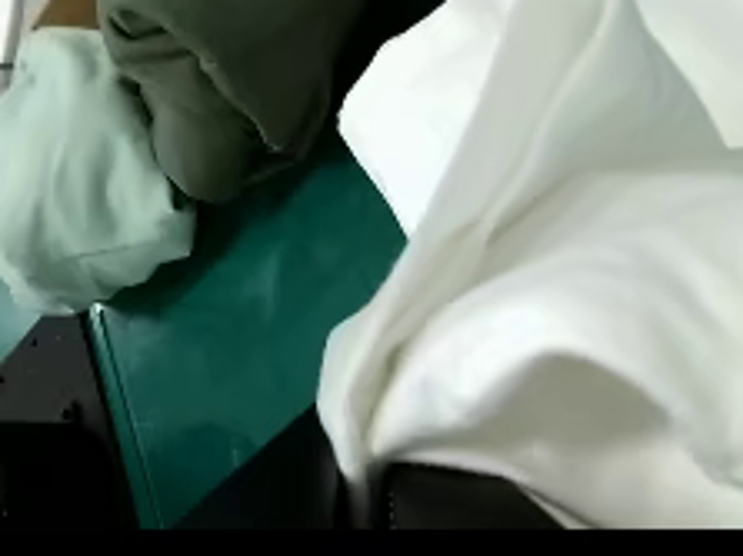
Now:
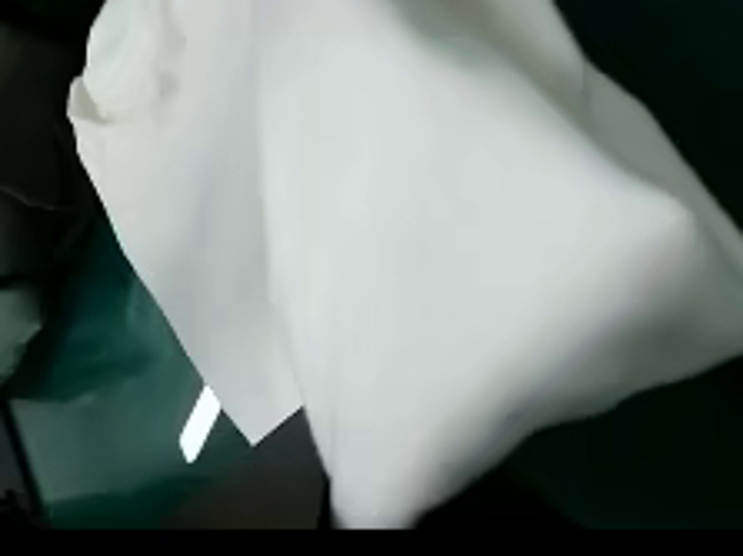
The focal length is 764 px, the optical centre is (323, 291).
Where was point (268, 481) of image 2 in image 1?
on the gripper
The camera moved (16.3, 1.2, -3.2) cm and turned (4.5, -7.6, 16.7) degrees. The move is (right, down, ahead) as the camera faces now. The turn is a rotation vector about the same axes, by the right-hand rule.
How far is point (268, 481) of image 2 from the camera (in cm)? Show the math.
In image 1: it moves with the camera, so can't triangulate
Estimated depth ≈ 11.8 cm
